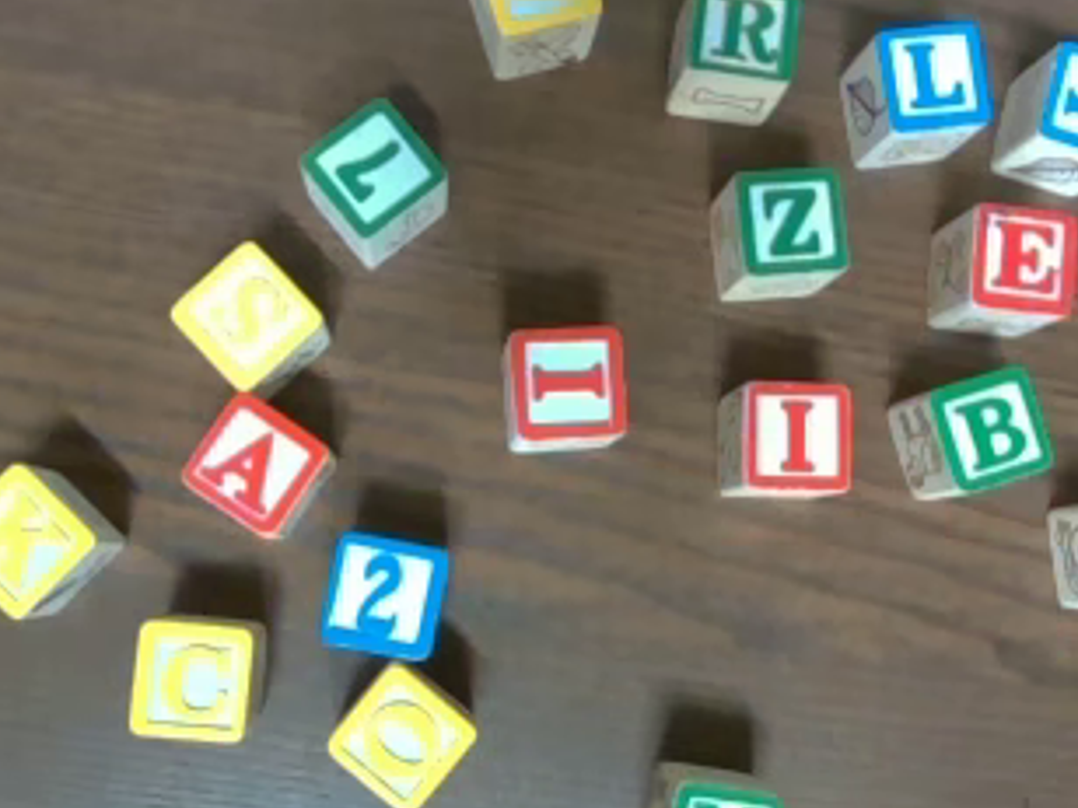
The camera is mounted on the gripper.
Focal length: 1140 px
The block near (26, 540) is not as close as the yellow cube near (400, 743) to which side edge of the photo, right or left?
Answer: right
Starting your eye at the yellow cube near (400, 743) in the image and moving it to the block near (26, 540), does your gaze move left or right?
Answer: left
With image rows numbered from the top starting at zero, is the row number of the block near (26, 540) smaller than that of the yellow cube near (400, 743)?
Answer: yes
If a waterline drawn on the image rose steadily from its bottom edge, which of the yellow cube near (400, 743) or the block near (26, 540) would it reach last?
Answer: the block
